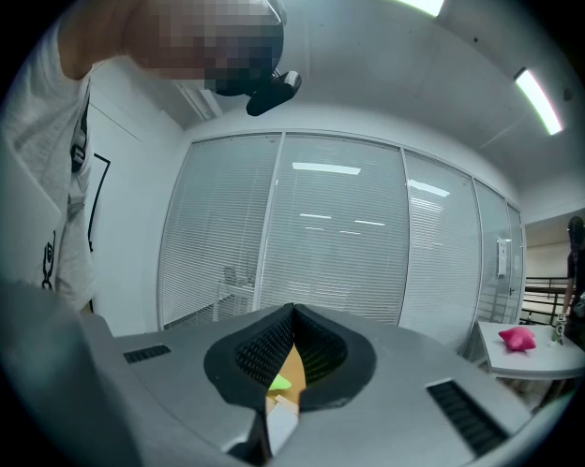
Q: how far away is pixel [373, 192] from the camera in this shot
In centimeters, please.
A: 109.2 centimeters
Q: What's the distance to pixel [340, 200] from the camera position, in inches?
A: 43.2 inches
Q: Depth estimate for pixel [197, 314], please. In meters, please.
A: 1.045 meters
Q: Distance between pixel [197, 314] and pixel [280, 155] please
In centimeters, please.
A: 164.5 centimeters
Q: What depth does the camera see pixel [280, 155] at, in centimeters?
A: 118.4 centimeters
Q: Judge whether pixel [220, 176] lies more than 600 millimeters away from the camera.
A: yes
